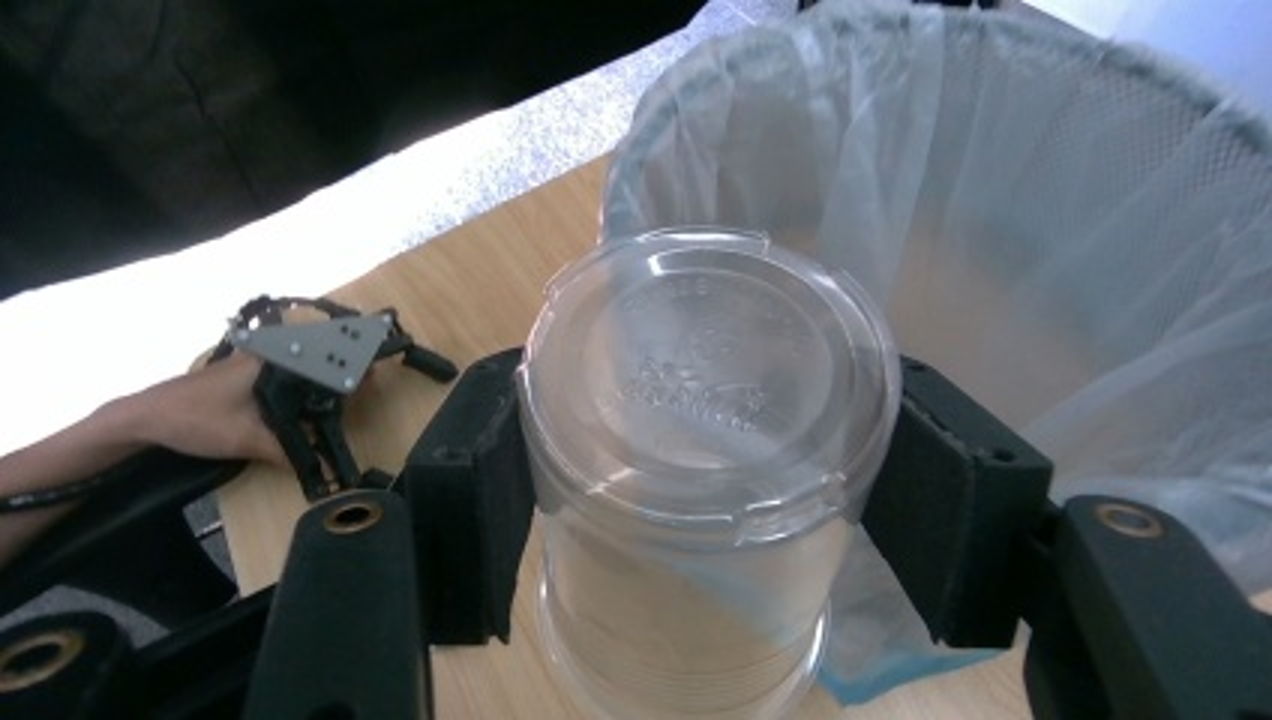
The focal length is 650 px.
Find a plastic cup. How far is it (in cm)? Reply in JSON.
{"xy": [712, 385], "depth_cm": 8.9}
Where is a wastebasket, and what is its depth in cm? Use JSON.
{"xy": [1003, 166], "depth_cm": 29.5}
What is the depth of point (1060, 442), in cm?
29.5
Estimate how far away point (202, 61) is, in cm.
105.2
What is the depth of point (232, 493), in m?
0.487
